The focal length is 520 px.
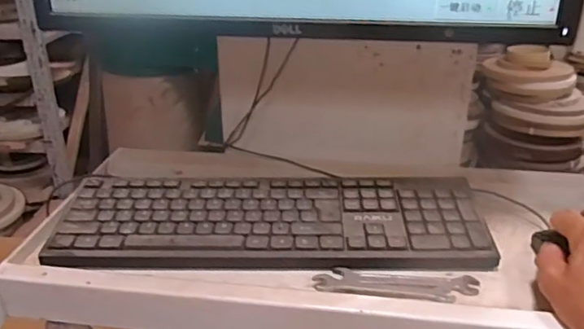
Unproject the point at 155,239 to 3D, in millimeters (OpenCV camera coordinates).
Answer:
(-131, 72, 501)

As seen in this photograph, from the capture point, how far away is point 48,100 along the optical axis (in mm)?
2039

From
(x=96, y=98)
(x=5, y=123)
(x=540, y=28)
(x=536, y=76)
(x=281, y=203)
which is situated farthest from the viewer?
(x=96, y=98)

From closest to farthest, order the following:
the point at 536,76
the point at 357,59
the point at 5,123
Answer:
the point at 357,59
the point at 536,76
the point at 5,123

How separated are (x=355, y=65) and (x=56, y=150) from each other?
1917mm

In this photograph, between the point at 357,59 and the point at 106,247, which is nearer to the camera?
the point at 106,247

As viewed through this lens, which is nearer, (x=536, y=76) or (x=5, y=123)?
(x=536, y=76)

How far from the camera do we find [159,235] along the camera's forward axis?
50.7 centimetres

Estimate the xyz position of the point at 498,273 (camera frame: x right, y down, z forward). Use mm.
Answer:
(192, 101, 485)

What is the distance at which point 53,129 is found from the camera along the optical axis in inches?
83.81

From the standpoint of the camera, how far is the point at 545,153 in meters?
1.851

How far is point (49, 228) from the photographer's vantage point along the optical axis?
53.2cm

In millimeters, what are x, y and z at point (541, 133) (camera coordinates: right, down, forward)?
(881, -111, 1837)

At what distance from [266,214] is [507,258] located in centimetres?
24.0

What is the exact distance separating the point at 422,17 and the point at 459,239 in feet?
0.684

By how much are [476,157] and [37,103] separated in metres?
1.705

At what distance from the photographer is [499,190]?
1.947 feet

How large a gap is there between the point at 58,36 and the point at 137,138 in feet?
1.684

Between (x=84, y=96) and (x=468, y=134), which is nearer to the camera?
(x=468, y=134)

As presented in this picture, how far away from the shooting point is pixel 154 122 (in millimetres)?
2173

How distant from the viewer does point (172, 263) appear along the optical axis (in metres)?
0.494

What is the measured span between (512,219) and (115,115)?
1945 millimetres

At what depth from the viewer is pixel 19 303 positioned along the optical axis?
471 mm
